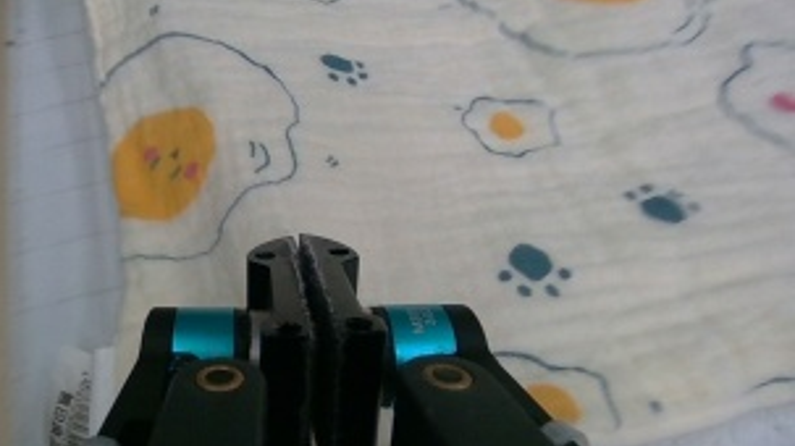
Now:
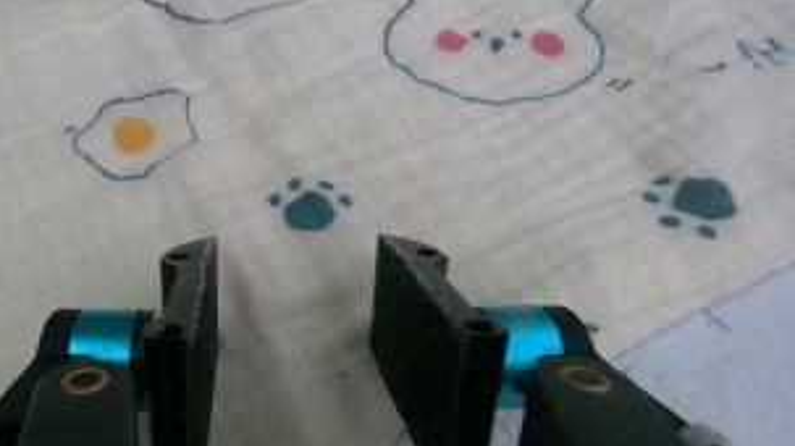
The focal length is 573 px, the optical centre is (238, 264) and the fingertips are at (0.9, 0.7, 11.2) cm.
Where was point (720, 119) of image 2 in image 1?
out of view
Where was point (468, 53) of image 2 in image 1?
out of view
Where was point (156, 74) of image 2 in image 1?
[519, 87]
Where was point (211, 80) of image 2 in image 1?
[567, 99]
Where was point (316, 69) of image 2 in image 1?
[659, 107]
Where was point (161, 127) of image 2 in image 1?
[529, 126]
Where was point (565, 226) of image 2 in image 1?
out of view
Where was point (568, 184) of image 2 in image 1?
out of view
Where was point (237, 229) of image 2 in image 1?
[603, 208]
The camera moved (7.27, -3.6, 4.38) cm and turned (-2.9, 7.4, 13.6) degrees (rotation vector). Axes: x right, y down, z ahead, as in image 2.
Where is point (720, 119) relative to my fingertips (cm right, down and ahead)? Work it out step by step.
In image 1: out of view, so can't triangulate
Depth by eye ~ 12.9 cm
Right of the camera ~ 11.0 cm
Down from the camera ~ -3.3 cm
From the fingertips = (right, down, depth) - fingertips = (11.0, -3.3, 12.9) - (0.9, 0.7, 11.2) = (10.1, -4.0, 1.7) cm
If I closed now, would that point be between the fingertips? no
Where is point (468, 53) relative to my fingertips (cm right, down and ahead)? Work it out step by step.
In image 1: out of view, so can't triangulate
Depth by eye ~ 14.4 cm
Right of the camera = (x - centre x) * depth / focal length = (468 - 238) * 14.4 / 573 = 5.8 cm
Down from the camera = (y - centre y) * depth / focal length = (53 - 264) * 14.4 / 573 = -5.3 cm
From the fingertips = (right, down, depth) - fingertips = (5.8, -5.3, 14.4) - (0.9, 0.7, 11.2) = (4.9, -6.0, 3.2) cm
If I closed now, would that point be between the fingertips? no
